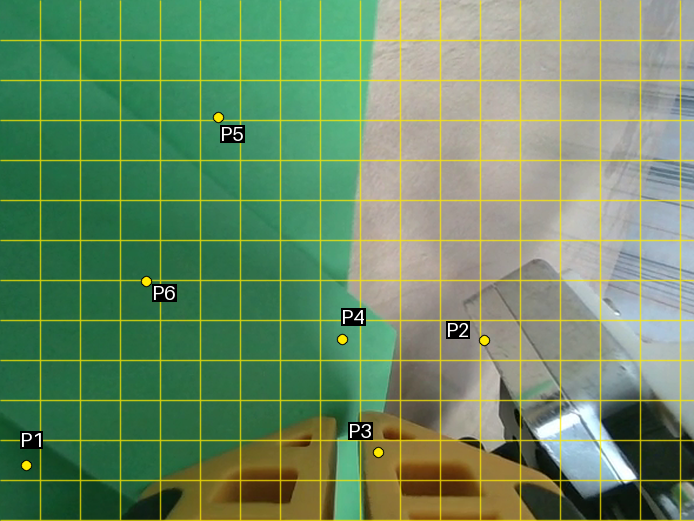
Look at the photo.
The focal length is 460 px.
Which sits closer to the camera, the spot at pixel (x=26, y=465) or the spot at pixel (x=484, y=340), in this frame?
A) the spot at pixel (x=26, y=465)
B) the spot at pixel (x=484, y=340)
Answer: A
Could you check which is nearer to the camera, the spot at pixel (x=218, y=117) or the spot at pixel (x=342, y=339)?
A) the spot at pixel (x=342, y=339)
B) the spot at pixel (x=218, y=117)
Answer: B
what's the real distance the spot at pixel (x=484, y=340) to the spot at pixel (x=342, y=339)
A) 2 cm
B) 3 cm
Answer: B
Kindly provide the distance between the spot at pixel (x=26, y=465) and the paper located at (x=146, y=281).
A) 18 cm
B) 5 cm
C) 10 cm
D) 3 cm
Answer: D
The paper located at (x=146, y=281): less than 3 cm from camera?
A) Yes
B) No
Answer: B
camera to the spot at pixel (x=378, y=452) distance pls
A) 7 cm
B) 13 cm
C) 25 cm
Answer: A
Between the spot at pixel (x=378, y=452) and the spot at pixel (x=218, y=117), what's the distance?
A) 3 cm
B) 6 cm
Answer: B
